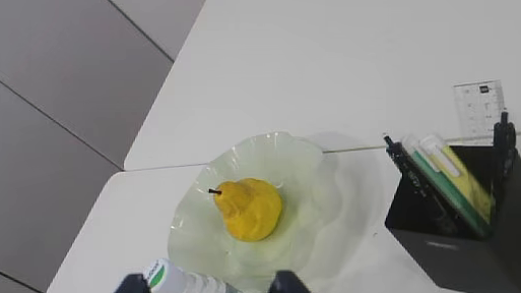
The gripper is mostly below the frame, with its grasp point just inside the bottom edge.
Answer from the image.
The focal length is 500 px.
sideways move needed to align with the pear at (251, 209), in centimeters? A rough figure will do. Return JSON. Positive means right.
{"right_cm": 6}
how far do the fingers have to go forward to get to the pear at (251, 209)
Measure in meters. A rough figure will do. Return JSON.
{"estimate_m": 0.39}
